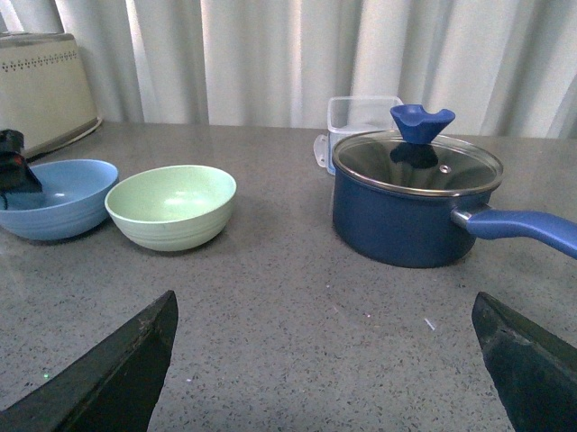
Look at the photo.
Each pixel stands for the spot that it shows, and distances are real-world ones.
Question: Distance from point (506, 272) to point (397, 395)? Tell me briefly.
Answer: Approximately 19.2 centimetres.

Question: what depth is point (506, 272) at
Answer in a sentence.
Answer: It's 35.0 centimetres away.

Question: how far behind point (136, 328), depth-wise, is point (303, 260)? Answer in a sentence.
Answer: I'd say 28.5 centimetres.

Question: What's the z-distance of point (559, 176) from the camera? Tell me briefly.
Answer: Roughly 54.9 centimetres from the viewpoint.

